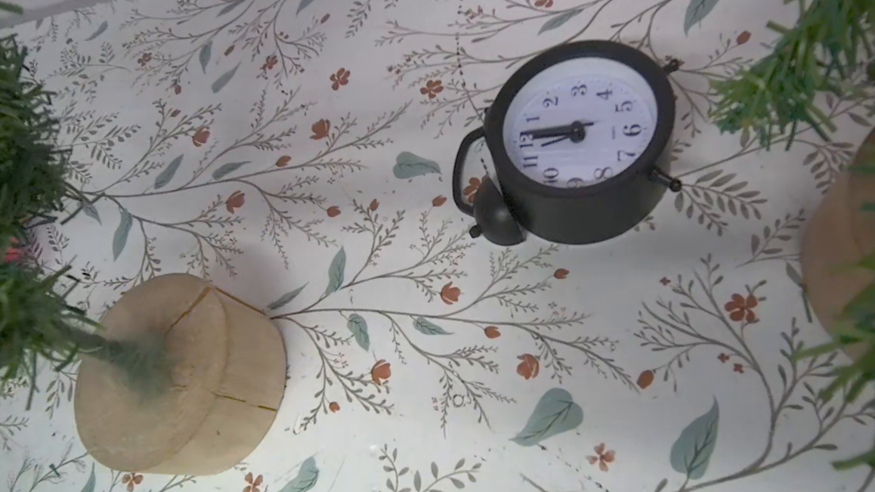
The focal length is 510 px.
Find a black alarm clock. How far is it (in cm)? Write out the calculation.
Location: (575, 129)
Edges: (565, 44), (567, 243)
Span in the image = sqrt((567 - 565)**2 + (243 - 44)**2) = 199 px
Real span ~ 9.4 cm
Depth = focal length * real span / span in the image = 510 * 9.4 / 199 = 24.1 cm
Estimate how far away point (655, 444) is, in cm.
21.7
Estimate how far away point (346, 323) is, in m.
0.288
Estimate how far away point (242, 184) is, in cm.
35.3
